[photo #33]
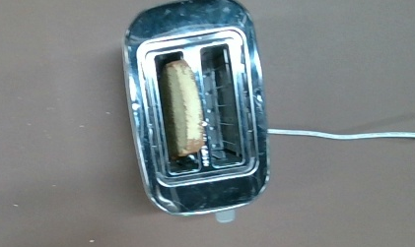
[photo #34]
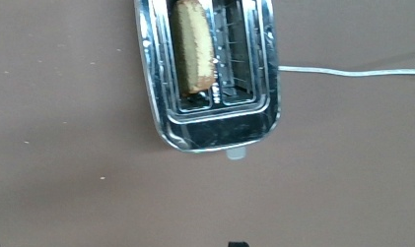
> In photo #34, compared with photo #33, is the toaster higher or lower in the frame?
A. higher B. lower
A.
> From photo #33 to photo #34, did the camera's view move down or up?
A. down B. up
A.
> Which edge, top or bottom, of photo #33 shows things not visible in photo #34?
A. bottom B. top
B.
